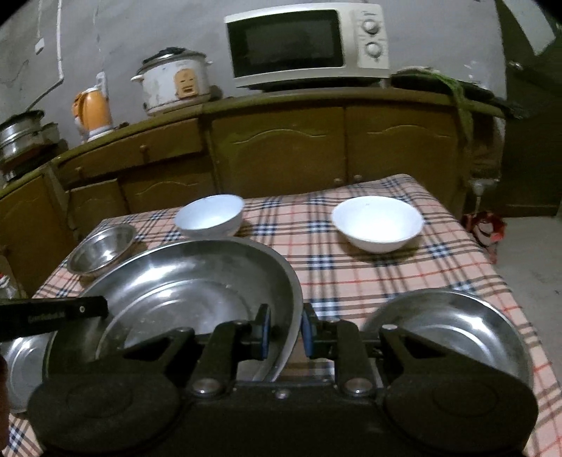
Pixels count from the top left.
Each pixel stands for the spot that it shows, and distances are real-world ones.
how far away is point column 453, row 319 from point column 258, row 162
Tell me briefly. -> About 64.2 centimetres, straight-line.
The basin seen at column 190, row 281 is how far from the camera? Answer in a sentence. -> It's 21.7 centimetres away.
Point to the microwave. -> column 306, row 42
